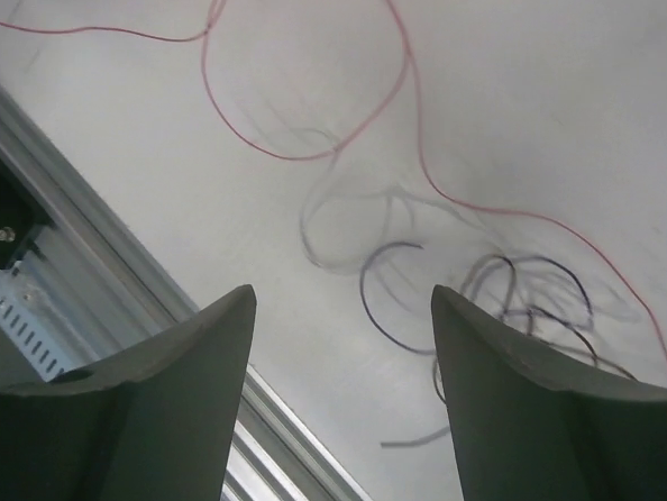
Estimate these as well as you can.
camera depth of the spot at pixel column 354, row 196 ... 29.9 cm
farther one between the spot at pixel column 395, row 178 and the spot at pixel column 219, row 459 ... The spot at pixel column 395, row 178
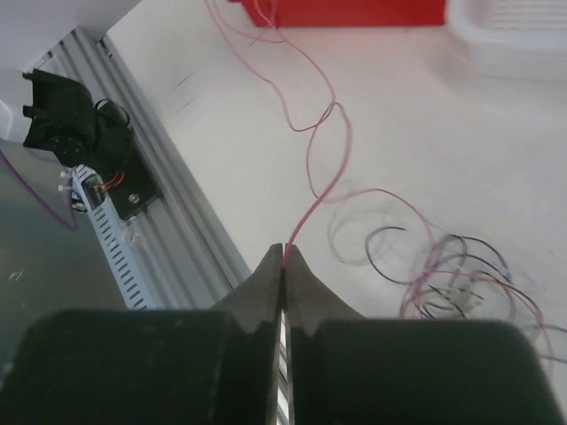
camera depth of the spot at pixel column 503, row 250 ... 33.7 cm
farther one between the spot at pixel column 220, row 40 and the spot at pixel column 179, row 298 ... The spot at pixel column 220, row 40
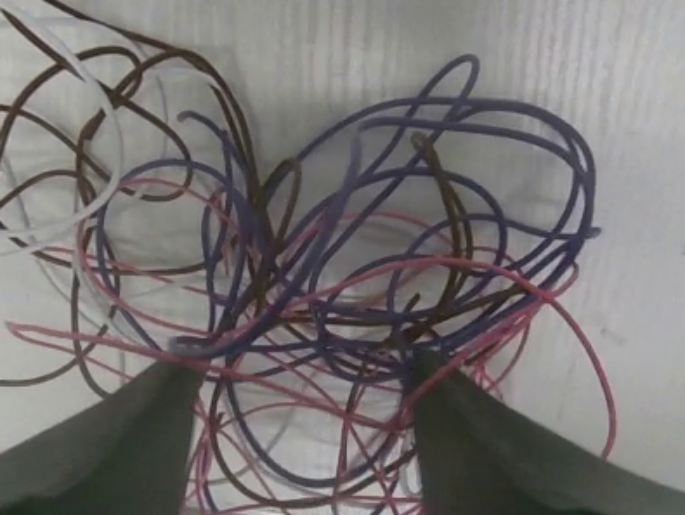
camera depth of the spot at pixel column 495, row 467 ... 8.5 cm
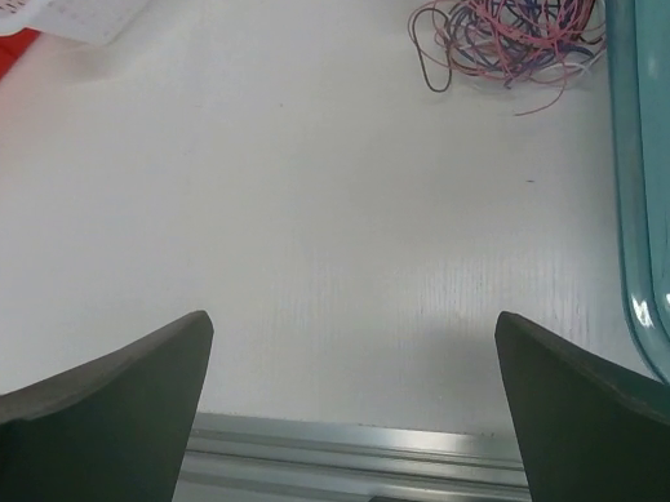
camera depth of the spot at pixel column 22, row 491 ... 6.7 cm
